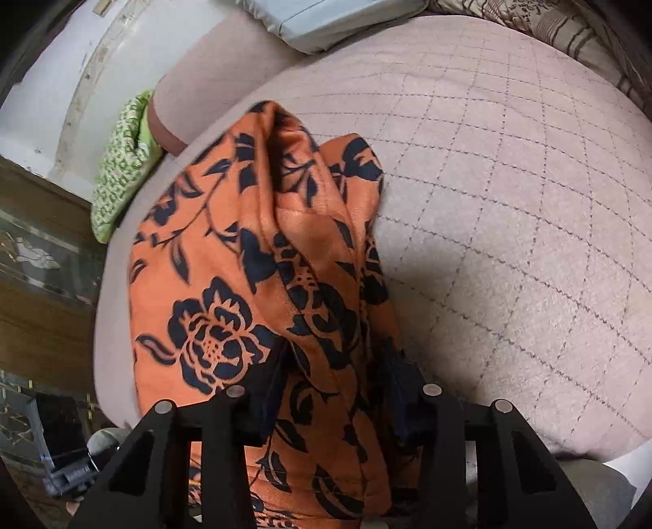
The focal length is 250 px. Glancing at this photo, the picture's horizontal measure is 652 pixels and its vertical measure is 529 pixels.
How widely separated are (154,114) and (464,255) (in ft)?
2.670

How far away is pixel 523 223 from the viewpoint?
121mm

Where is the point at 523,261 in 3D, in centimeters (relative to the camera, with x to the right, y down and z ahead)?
(11.8, -0.9, 11.5)

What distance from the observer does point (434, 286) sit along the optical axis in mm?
142

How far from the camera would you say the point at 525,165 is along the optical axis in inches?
4.96

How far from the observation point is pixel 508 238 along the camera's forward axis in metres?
0.125

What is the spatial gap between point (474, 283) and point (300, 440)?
0.126m

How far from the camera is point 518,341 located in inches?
4.08

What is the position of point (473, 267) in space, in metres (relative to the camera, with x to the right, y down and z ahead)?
(0.089, -0.005, 0.133)

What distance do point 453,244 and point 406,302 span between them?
49 millimetres

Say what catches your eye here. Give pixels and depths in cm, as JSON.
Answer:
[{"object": "garment", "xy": [261, 285], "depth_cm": 11.0}, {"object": "quilt", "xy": [509, 183], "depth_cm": 13.1}, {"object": "bedcover", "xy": [509, 204], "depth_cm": 12.9}, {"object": "cloth", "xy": [122, 171], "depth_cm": 53.4}]

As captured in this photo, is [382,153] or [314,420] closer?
[314,420]

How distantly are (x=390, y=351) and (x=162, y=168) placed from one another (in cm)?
77.3

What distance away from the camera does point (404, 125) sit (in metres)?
0.187

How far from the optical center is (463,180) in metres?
0.150

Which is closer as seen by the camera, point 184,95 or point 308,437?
point 308,437

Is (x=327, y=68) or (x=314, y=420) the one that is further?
(x=327, y=68)

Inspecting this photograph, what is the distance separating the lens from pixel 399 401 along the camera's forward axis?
7.3cm
